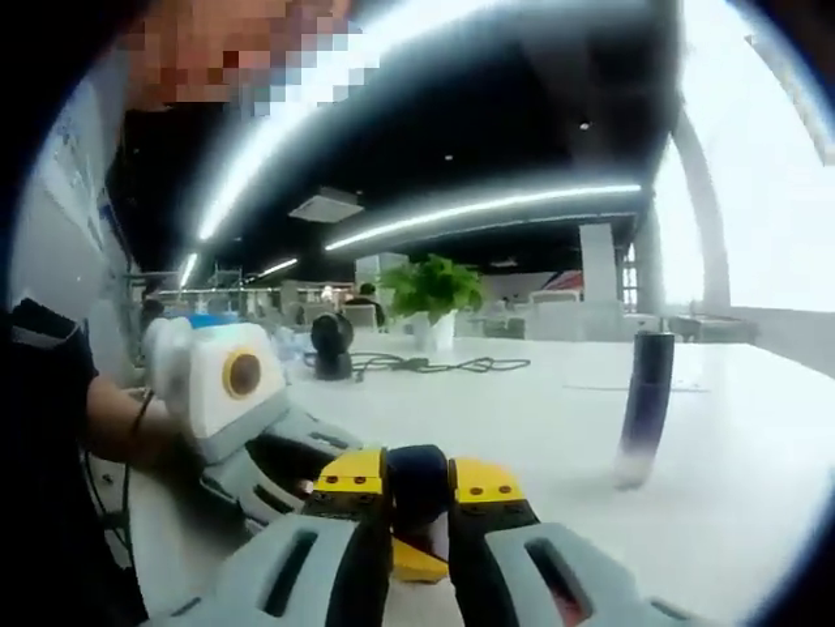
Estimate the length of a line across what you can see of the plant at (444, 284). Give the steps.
Real span ≈ 28.7 cm
Opposite edges: (393, 302), (477, 273)
Span in pixels = √((477 − 393)² + (302 − 273)²) = 89 px
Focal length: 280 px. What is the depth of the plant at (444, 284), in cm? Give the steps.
Depth = focal length × real span / span in pixels = 280 × 28.7 / 89 = 90.3 cm
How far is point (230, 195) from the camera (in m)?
2.77
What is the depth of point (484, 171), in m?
3.07
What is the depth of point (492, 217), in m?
4.21
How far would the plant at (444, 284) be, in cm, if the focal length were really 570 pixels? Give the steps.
Depth = focal length × real span / span in pixels = 570 × 28.7 / 89 = 183.8 cm
